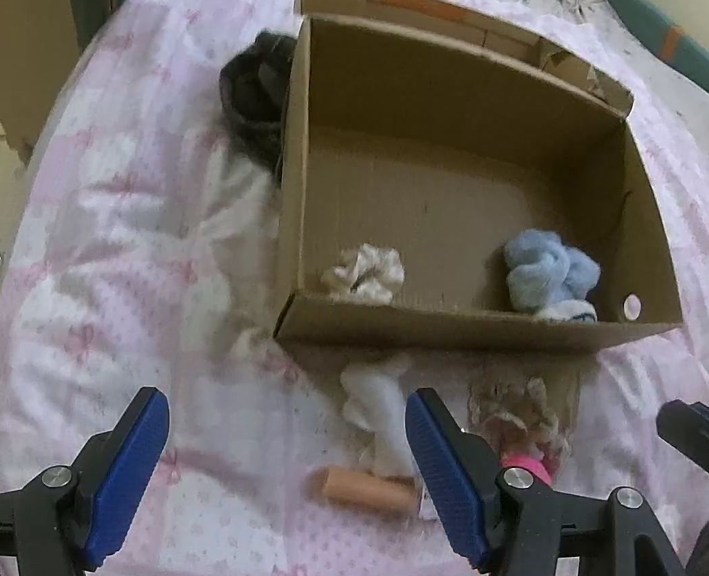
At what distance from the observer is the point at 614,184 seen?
1.024ft

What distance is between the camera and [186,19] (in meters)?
0.370

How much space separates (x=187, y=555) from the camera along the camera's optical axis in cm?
15.9

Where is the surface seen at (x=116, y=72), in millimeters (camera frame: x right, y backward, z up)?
(-225, -322, 214)

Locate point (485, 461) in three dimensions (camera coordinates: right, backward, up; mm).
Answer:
(30, -83, -37)

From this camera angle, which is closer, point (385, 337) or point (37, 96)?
point (385, 337)

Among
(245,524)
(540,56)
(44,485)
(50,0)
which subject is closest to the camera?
(44,485)

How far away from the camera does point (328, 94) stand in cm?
28.6

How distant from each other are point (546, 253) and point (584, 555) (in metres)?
0.251

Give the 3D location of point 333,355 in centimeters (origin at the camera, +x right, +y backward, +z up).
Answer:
(-1.2, -24.8, -4.0)

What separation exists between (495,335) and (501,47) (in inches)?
14.22

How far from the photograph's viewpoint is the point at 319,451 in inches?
8.64

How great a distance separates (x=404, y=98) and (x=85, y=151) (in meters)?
0.268

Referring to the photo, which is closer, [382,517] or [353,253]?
[382,517]

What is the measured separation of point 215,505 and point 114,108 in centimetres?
33.3

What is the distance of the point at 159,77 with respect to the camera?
0.313 meters

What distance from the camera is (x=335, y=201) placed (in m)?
0.301

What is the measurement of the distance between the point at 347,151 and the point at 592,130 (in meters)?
0.222

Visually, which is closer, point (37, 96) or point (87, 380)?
point (87, 380)

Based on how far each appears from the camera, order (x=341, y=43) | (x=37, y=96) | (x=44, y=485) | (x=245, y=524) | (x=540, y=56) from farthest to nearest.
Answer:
1. (x=37, y=96)
2. (x=540, y=56)
3. (x=341, y=43)
4. (x=245, y=524)
5. (x=44, y=485)

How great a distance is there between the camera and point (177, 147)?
0.304 m

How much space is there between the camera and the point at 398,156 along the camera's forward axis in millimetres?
331

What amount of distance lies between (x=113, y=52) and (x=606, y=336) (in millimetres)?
502
